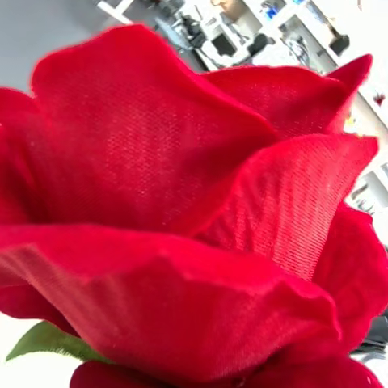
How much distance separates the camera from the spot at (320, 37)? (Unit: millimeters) That's 5130 mm.
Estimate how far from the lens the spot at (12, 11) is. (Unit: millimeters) It's about 2380 mm away.
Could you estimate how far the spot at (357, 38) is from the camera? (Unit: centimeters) Depth: 493.0 cm.
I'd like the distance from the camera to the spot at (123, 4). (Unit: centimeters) Close to 387.6 cm.
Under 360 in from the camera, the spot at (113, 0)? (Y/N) Y.
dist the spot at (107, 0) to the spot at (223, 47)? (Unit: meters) Estimated: 2.386 m.
